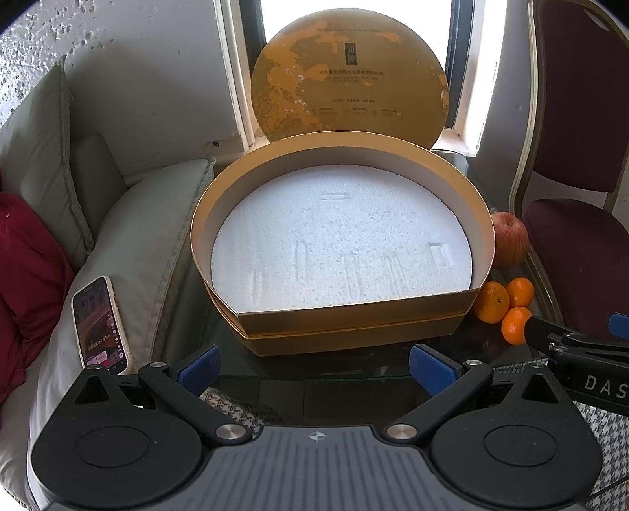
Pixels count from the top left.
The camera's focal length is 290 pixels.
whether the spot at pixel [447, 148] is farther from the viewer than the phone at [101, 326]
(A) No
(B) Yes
B
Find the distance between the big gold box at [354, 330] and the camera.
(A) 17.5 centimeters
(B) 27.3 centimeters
B
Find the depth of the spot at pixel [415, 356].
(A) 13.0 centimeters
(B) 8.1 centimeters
A
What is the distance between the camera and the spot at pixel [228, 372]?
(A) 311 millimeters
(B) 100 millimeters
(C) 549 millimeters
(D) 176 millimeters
A
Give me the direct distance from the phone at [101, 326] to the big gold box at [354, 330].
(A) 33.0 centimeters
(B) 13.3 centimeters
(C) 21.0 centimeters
A
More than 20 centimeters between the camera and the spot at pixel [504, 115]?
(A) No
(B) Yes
B
